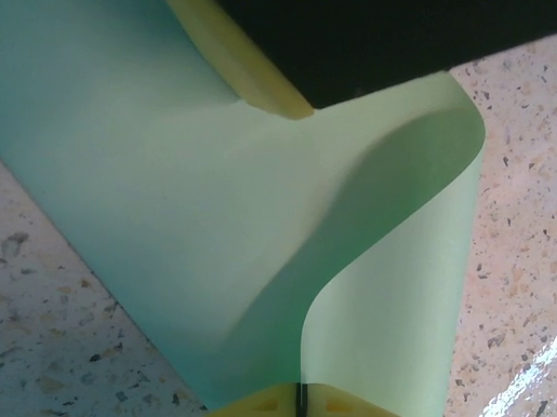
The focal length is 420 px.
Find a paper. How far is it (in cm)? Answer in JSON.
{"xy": [214, 210], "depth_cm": 9.5}
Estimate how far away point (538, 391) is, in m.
0.126
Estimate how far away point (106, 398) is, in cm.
9.2
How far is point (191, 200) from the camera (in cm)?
9.4
